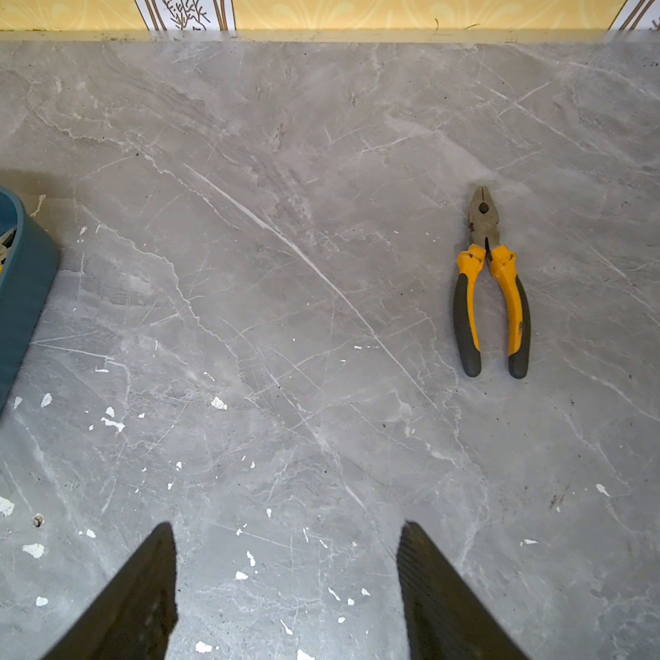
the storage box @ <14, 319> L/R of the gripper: left
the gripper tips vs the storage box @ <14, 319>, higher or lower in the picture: lower
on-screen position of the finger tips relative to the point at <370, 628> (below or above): above
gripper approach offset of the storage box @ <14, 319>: 246 mm
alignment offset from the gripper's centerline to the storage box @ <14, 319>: left by 246 mm, down by 55 mm
